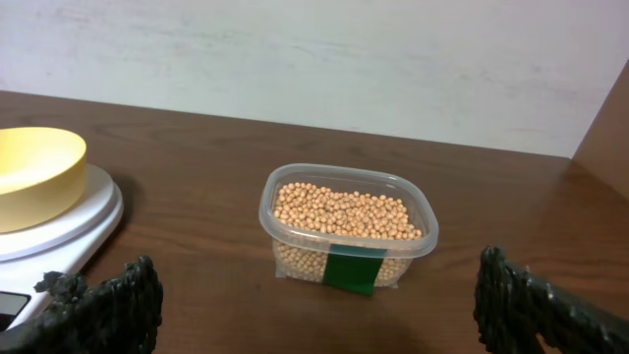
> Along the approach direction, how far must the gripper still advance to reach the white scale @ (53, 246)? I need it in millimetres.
142
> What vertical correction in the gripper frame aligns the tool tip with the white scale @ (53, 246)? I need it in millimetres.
down 92
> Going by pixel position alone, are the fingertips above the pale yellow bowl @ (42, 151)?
no
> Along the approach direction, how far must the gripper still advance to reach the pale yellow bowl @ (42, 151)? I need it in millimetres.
223
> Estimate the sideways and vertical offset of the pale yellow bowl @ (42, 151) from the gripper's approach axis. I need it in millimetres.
left 271, down 39
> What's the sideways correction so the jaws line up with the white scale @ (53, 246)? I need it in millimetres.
left 216
